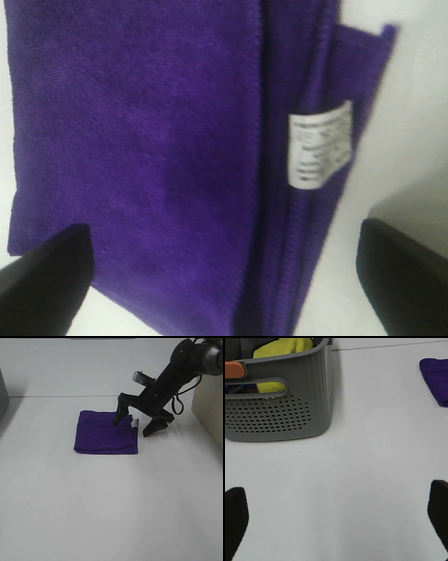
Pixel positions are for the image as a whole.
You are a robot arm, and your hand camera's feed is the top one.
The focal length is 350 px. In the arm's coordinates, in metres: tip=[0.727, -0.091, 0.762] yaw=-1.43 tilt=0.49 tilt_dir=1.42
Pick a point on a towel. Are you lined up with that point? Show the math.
Towel: at (154, 155)
Spot straight below the gripper: (232, 239)
Gap right in the image ≈ -0.036 m
Gap up in the image ≈ 0.026 m
Image right, in the arm's axes = (cos(yaw), sin(yaw)) = (cos(-1.43), sin(-1.43)) = (0.140, -0.990)
Image up, in the arm's axes = (-sin(yaw), cos(yaw)) = (0.990, 0.140)
Move = gap right · image right + gap up · image up = -0.036 · (0.140, -0.990) + 0.026 · (0.990, 0.140) = (0.021, 0.039) m
Target = tip + move = (0.727, -0.091) + (0.021, 0.039) = (0.748, -0.052) m
Length of the move = √(0.021² + 0.039²) = 0.044 m
Lined up (within 0.02 m)? 0.044 ≥ 0.02, so no
